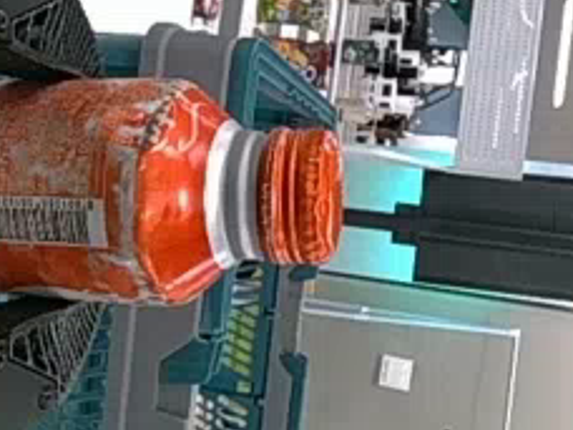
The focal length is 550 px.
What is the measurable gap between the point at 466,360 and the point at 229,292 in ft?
6.800

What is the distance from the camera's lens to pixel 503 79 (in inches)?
60.95

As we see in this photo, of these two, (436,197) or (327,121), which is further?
(436,197)

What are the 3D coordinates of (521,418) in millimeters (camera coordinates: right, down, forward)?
(906, 783, 2103)

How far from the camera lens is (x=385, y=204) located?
2205mm

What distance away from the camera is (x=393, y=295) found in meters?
2.220

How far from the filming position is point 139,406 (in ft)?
0.942

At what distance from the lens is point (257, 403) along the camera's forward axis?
584 millimetres

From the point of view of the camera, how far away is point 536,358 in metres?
2.082

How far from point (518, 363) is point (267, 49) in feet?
6.989

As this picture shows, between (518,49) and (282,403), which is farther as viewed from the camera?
(518,49)

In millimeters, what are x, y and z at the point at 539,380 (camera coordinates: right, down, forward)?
(968, 634, 2083)

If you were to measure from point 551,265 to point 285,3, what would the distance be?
41.22 inches

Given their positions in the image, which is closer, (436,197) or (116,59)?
(116,59)

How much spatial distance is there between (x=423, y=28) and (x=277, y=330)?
25.938 feet

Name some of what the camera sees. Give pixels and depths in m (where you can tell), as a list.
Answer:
- orange bottle [31, 192]
- basket [152, 393]: 0.285 m

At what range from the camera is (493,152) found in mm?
1558

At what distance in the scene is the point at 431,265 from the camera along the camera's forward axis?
1.532 m
